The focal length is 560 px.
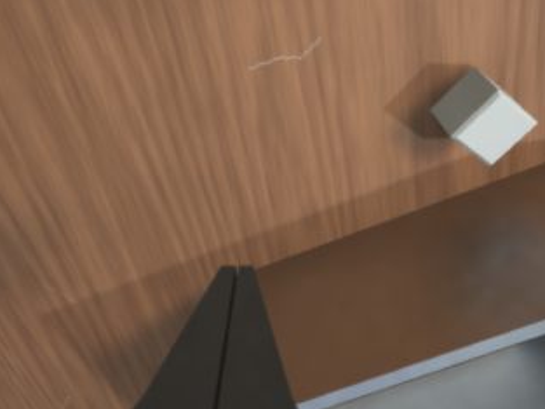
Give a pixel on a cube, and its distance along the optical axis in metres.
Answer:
(483,117), 0.184 metres

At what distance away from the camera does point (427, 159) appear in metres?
0.219

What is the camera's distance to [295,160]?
21.3 cm

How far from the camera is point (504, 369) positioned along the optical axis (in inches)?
11.30

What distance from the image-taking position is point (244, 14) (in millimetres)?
175

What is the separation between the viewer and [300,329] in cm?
21.3

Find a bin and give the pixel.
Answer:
(502,295)
